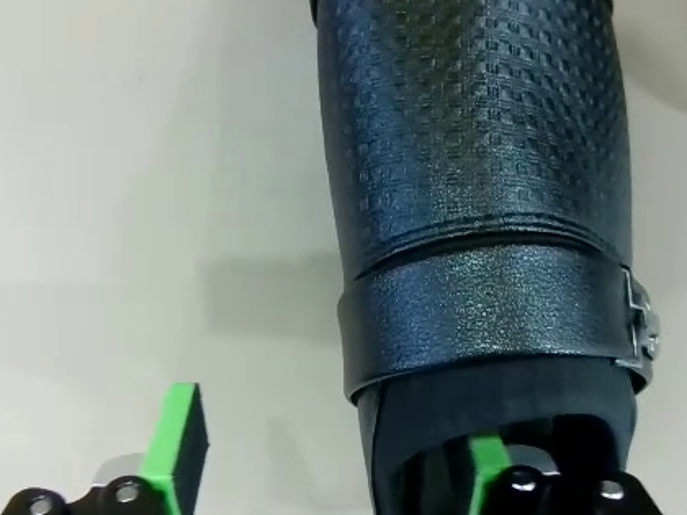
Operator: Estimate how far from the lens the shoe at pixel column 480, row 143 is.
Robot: About 11.8 cm from the camera.
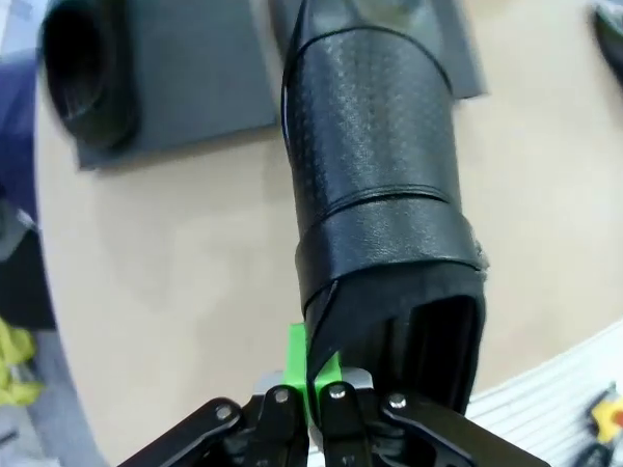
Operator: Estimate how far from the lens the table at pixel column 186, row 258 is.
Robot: About 38.5 cm from the camera.
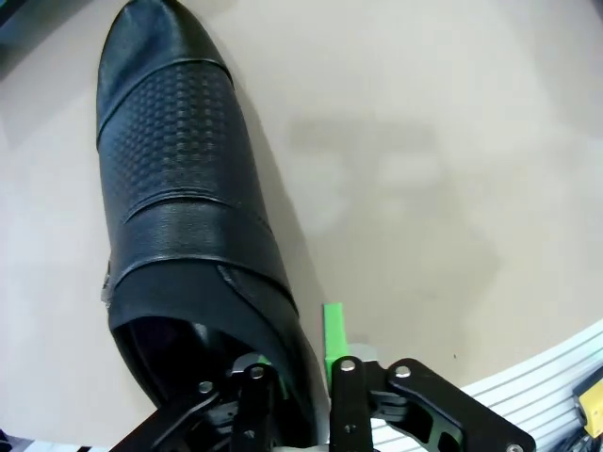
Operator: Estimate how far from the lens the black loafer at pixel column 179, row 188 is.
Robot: About 11.4 cm from the camera.
